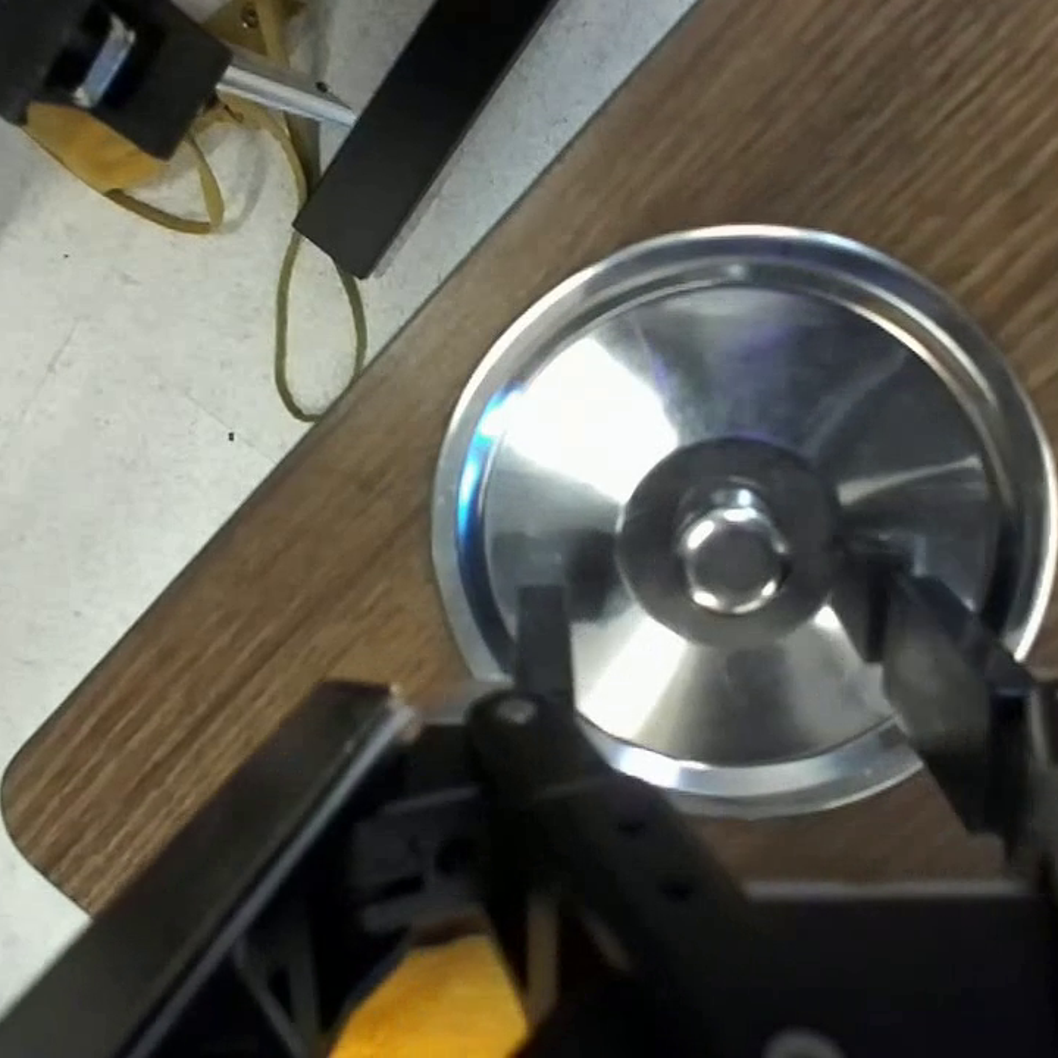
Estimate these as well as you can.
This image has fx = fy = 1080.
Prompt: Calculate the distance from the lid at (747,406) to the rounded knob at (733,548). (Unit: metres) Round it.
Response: 0.02 m

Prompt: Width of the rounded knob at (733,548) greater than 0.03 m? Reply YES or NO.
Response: NO

